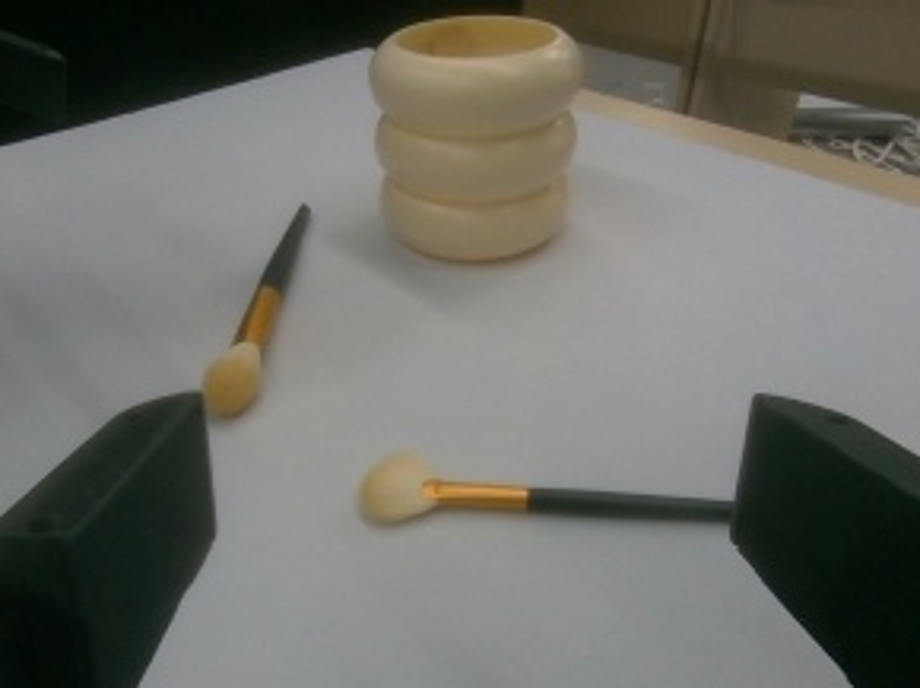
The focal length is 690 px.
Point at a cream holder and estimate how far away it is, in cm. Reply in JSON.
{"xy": [477, 74], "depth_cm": 29.8}
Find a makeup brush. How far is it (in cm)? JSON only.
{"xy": [233, 375], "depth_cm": 27.3}
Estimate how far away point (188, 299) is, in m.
0.346
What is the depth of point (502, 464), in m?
0.252
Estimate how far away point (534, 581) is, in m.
0.213
